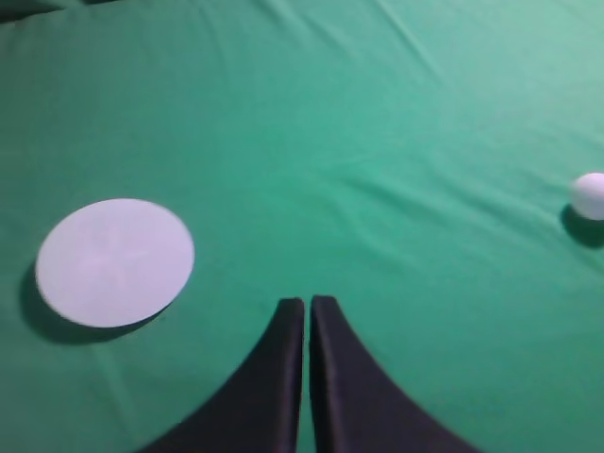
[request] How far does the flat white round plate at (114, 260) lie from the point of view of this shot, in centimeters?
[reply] Around 38.0 centimeters.
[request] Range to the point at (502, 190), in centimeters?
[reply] Around 42.6 centimeters.
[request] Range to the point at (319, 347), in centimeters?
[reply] Roughly 9.3 centimeters from the viewpoint.
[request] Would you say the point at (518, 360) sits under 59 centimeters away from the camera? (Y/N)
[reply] Y
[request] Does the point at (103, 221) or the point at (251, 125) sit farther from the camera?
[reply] The point at (251, 125) is farther.
